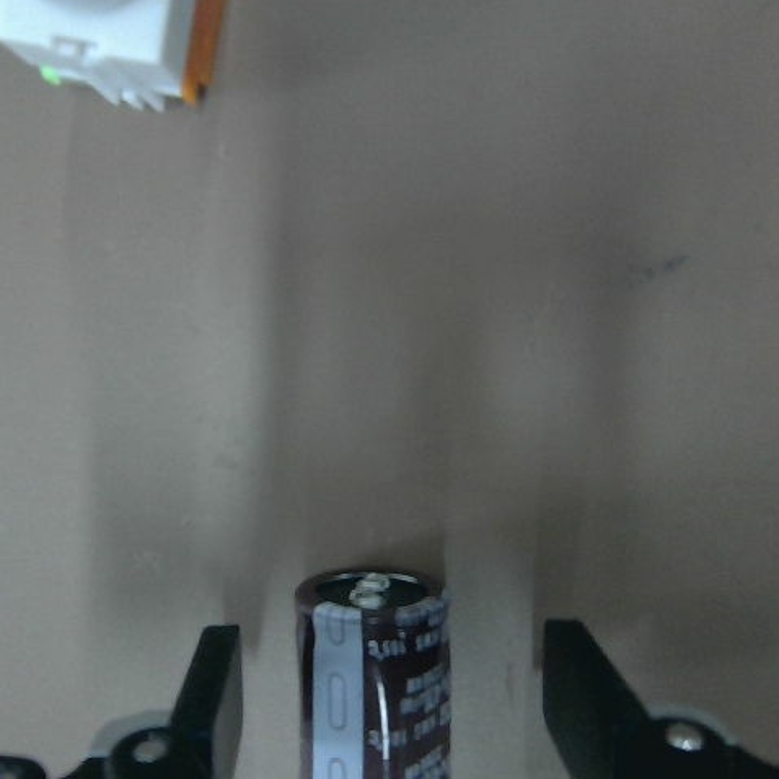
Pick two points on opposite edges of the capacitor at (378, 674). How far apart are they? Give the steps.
True size: about 2.7 cm
Edges: (302, 677), (449, 672)
Size in the image = sqrt((449 - 302)^2 + (677 - 672)^2) = 147 px
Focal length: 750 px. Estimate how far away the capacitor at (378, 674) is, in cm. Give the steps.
Distance = focal length * true size / size in the image = 750 * 2.7 / 147 = 13.8 cm
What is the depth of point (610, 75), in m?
0.152
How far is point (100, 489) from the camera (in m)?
0.166
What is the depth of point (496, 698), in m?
0.162
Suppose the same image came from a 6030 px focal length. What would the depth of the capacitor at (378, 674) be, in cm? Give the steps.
Distance = focal length * true size / size in the image = 6030 * 2.7 / 147 = 110.8 cm
